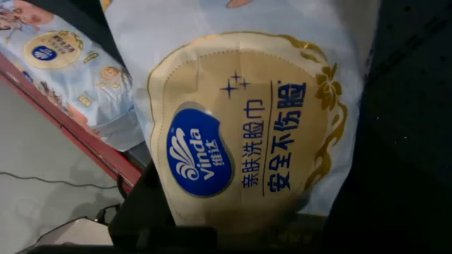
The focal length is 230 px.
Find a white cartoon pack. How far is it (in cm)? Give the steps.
Position in the image: (63, 63)
Endpoints: (48, 98), (95, 42)
Apparent span = √((95 - 48)² + (98 - 42)²) = 73 px
Real span ≈ 8.3 cm
Distance from the camera = focal length · real span / apparent span = 230 · 8.3 / 73 = 26.2 cm
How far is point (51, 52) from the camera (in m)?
0.256
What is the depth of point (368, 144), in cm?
39.0
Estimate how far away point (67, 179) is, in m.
1.129
